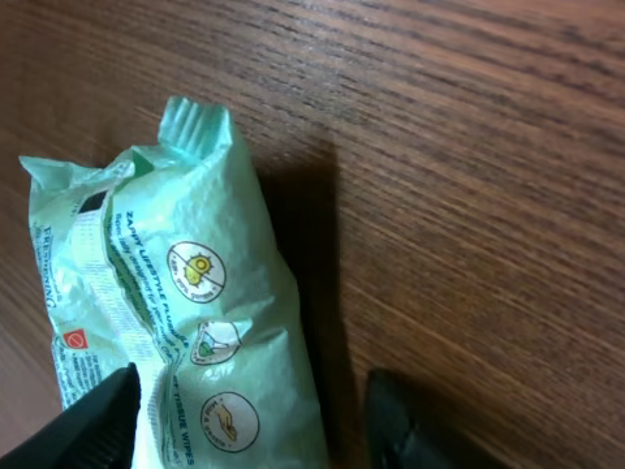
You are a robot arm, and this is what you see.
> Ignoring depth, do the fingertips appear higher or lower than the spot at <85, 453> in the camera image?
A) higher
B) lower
A
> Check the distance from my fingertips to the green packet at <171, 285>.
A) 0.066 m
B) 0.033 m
B
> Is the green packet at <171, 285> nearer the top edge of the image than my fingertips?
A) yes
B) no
A
